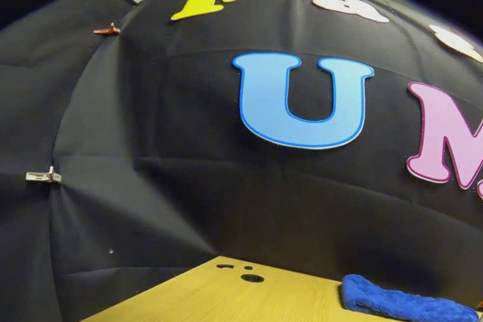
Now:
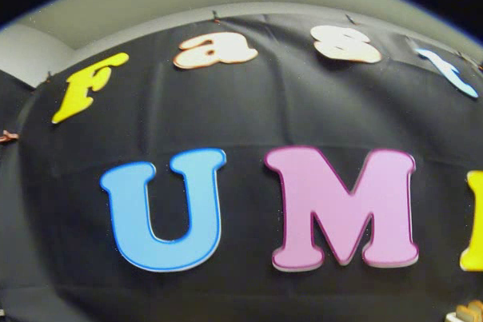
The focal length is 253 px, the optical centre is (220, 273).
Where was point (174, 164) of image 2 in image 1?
[322, 63]
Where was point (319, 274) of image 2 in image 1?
[442, 191]
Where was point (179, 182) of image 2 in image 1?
[326, 77]
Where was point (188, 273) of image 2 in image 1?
[319, 154]
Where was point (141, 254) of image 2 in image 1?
[270, 127]
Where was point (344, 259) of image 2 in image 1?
[464, 184]
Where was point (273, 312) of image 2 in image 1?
[393, 220]
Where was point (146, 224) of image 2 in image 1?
[283, 102]
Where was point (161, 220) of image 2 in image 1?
[301, 102]
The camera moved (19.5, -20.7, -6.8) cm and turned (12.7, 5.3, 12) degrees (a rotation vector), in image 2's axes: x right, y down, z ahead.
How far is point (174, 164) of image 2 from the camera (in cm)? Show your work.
Match in image 1: (322, 63)
Lens distortion: too large to triangulate
Estimated depth: about 55.2 cm
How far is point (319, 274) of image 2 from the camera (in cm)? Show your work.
Match in image 1: (442, 191)
Lens distortion: too large to triangulate
Estimated depth: about 54.6 cm
